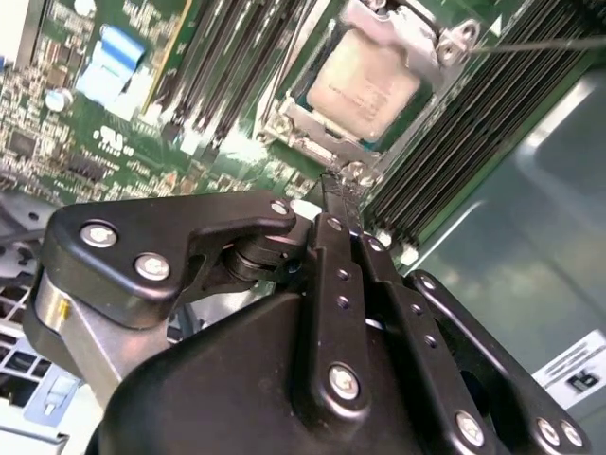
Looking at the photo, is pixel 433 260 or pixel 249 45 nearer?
pixel 249 45

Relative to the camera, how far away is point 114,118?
185 millimetres

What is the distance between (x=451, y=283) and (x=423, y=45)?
0.394 feet

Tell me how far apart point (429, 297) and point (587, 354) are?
0.069 metres

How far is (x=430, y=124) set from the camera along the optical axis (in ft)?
0.629

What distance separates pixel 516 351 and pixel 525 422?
0.084 metres

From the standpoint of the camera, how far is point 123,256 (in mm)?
68

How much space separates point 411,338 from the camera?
0.082m

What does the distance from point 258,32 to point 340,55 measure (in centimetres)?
3.7

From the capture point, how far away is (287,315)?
0.081 m

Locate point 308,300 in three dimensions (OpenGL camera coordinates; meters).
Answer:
(0.002, -0.017, -0.083)

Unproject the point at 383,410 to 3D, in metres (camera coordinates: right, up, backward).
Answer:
(0.015, -0.034, -0.069)

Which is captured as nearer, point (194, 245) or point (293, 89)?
point (194, 245)

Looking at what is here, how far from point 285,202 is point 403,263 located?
12.2cm

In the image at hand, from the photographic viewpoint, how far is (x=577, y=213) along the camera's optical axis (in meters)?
0.158

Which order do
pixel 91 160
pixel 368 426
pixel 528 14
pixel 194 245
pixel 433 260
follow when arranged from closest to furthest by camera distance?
pixel 368 426 < pixel 194 245 < pixel 528 14 < pixel 91 160 < pixel 433 260

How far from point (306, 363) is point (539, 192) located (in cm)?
16.6

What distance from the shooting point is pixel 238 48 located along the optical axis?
0.168 metres

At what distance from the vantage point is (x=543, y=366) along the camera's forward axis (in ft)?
0.462

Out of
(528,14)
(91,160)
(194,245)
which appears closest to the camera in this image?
(194,245)

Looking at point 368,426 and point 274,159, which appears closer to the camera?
point 368,426

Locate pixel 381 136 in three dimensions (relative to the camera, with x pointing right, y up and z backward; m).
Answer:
(0.041, 0.046, -0.193)

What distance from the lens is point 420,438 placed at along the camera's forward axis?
67mm
